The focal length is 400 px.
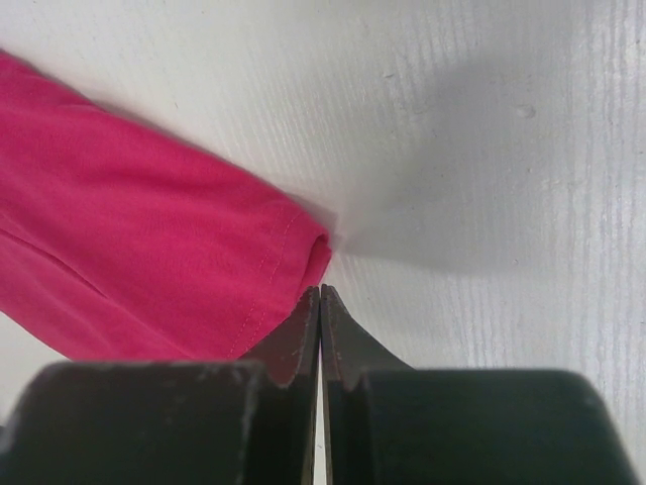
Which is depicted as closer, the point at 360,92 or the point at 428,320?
the point at 360,92

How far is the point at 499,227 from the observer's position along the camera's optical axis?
0.14m

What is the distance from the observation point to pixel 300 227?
0.16 meters

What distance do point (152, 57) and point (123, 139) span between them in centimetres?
3.9

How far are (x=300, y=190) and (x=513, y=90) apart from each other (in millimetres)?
83

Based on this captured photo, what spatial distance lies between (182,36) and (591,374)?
0.20 m

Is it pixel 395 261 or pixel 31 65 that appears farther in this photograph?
pixel 31 65

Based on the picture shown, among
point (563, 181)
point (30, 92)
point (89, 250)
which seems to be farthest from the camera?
point (89, 250)

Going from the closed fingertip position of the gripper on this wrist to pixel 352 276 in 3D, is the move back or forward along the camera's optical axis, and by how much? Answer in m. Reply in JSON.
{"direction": "forward", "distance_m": 0.021}

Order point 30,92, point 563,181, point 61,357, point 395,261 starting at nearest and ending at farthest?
point 563,181 < point 395,261 < point 30,92 < point 61,357

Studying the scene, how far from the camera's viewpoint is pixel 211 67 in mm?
150

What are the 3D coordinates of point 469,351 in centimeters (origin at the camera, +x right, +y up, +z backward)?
(6.1, -4.3, -16.5)

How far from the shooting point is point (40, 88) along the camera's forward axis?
0.592ft

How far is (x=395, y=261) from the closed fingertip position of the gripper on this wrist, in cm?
3.4

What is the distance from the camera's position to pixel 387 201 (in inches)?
5.82

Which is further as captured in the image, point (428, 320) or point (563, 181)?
point (428, 320)

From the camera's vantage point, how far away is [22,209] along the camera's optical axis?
0.735 ft

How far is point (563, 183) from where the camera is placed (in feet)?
0.40

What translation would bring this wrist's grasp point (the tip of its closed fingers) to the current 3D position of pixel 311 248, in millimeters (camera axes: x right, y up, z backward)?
(-4, 18, -11)

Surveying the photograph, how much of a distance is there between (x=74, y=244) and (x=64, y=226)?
0.01 metres

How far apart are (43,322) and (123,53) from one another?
21.7 cm

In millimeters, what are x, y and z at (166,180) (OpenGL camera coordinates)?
(-70, 30, -175)

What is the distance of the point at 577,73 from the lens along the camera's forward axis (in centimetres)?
10.8

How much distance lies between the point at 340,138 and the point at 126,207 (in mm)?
118

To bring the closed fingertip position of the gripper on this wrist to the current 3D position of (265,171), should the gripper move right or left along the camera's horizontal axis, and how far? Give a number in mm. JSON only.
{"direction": "left", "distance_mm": 23}

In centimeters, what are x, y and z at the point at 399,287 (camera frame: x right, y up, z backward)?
(3.1, -1.6, -16.4)

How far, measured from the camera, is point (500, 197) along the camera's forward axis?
0.430 feet
